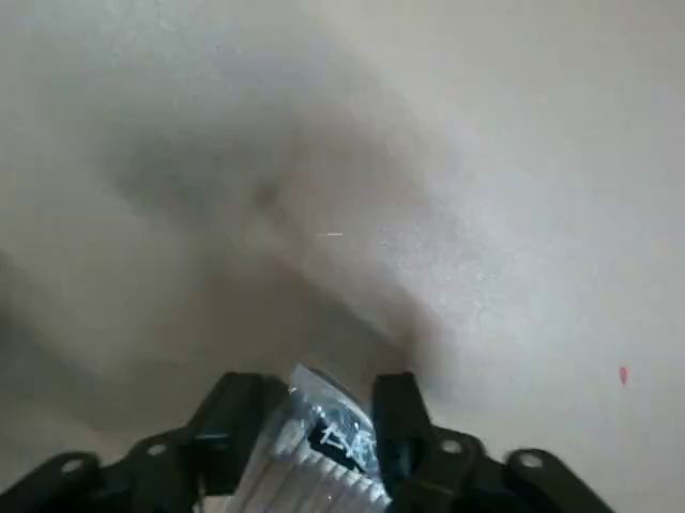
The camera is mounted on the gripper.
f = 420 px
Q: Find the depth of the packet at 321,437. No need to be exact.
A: About 17 centimeters
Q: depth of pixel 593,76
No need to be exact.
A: About 15 centimeters
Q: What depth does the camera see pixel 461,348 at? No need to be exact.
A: About 17 centimeters
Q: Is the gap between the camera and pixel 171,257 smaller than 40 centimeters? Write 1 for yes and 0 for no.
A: 1
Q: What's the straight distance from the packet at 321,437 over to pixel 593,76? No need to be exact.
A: About 18 centimeters
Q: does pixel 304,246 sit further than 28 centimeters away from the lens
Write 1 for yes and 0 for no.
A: 0
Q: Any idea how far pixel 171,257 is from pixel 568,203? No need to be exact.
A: About 15 centimeters
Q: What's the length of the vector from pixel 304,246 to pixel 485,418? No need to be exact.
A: About 10 centimeters
